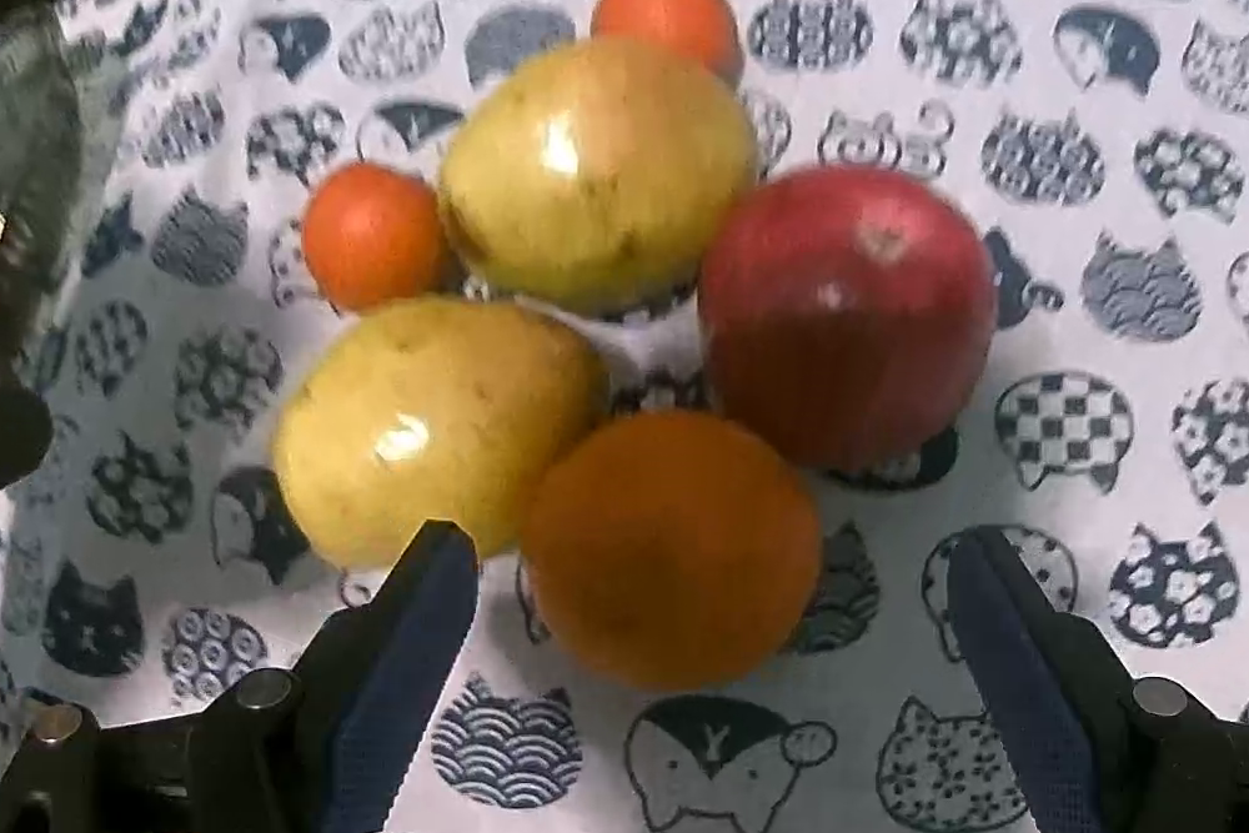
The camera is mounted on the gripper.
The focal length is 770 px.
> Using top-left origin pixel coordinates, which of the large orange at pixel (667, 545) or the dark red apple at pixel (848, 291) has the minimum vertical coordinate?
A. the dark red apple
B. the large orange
A.
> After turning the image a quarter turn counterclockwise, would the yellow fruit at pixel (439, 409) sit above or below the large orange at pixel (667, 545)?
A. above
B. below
B.
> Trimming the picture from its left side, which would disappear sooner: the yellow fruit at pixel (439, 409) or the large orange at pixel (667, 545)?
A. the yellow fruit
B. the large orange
A.
